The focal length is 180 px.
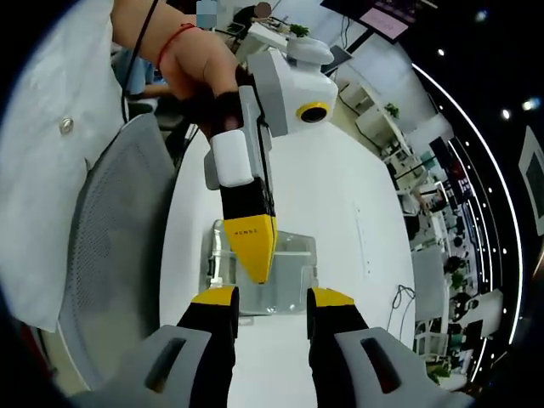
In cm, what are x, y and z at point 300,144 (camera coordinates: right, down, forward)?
(9.5, -21.7, 58.5)

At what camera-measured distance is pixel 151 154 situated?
0.763 feet

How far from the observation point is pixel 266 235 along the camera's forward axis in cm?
10.9

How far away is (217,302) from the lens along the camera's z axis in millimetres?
82

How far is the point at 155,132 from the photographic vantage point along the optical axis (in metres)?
0.220

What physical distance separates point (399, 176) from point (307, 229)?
12.557 ft

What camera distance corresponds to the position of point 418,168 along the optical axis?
3038 mm

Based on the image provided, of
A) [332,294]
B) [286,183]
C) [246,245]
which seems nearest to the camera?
[332,294]

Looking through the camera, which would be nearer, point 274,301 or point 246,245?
point 246,245

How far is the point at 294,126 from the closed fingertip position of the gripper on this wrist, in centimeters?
13.9

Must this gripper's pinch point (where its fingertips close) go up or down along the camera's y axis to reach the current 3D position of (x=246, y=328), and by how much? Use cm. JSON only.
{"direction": "down", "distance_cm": 16.2}

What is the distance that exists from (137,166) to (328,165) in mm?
593

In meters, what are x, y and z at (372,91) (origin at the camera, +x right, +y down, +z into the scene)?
(2.845, -3.323, 3.729)

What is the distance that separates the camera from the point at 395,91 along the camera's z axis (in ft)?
11.347

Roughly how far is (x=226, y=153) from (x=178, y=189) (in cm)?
27.0

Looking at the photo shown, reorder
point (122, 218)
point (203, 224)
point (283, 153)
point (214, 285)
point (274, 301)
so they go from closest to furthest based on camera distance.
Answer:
1. point (122, 218)
2. point (214, 285)
3. point (274, 301)
4. point (203, 224)
5. point (283, 153)

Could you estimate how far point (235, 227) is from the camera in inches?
4.26

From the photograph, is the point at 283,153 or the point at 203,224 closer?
the point at 203,224

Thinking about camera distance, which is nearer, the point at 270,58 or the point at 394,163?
the point at 270,58

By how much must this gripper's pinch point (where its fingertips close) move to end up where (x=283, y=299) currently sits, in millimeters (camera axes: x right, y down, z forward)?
(17, 114, 189)

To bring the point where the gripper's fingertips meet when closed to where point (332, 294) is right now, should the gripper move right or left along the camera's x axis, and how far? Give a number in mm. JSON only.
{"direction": "right", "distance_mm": 31}

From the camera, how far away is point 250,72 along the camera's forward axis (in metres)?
0.100

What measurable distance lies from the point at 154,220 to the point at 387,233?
868 mm

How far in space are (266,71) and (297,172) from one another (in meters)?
0.427

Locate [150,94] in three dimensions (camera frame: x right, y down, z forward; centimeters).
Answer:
(-50.1, -46.5, 49.8)

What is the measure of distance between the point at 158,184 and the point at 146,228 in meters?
0.081

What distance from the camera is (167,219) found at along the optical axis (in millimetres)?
286
